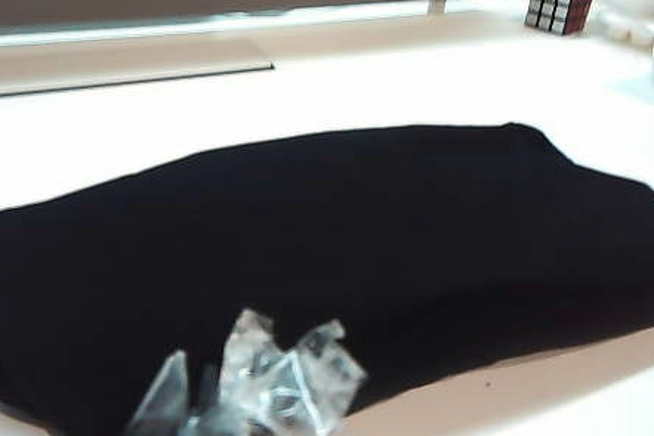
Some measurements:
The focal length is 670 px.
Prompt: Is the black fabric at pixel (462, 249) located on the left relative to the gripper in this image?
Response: No.

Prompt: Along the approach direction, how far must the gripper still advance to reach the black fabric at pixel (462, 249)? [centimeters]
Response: 26 cm forward.

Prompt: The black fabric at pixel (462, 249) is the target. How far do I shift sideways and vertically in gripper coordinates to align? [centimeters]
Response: 13 cm right and 19 cm down.

